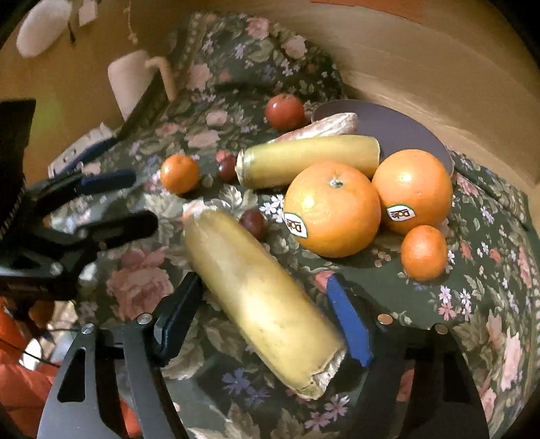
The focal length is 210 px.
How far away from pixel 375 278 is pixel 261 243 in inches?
3.12

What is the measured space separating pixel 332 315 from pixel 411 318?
5.5cm

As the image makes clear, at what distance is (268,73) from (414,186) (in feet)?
0.916

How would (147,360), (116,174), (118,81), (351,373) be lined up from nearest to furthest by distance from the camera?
(147,360) < (351,373) < (116,174) < (118,81)

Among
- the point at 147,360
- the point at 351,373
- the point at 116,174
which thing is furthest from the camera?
the point at 116,174

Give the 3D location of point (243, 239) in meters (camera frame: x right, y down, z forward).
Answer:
(-0.013, 0.010, 0.104)

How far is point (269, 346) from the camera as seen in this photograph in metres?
0.074

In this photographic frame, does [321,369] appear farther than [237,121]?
No

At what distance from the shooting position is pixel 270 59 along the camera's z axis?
258 millimetres

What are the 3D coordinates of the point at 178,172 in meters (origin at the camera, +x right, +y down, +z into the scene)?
(-0.070, -0.036, 0.149)

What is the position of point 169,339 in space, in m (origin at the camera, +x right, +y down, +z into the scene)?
(-0.037, 0.044, 0.062)

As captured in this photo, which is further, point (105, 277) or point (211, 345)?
point (105, 277)

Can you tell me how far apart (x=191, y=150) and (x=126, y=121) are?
0.619 ft

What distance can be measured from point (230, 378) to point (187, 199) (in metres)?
0.135

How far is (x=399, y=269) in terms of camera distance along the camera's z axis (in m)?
0.124

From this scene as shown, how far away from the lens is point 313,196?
4.45 inches

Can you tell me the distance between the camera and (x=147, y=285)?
117mm

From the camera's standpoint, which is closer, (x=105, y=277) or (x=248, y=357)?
(x=248, y=357)

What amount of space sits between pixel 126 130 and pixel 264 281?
35.6 cm

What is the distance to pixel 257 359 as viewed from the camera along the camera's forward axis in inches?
3.63

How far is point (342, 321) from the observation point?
0.271ft

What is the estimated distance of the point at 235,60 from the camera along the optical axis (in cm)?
26.5

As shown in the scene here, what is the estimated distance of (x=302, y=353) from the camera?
0.224ft
